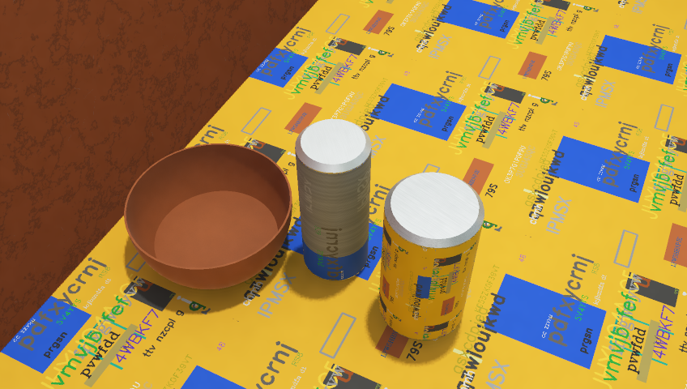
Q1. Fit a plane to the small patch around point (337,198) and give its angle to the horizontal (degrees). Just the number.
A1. 90

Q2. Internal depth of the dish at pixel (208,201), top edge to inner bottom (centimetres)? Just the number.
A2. 4.5

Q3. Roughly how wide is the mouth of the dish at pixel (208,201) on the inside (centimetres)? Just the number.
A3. 12.9

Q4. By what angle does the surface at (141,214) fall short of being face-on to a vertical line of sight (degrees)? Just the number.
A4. 73

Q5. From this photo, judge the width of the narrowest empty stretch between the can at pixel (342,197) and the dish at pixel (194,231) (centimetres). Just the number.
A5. 0.9

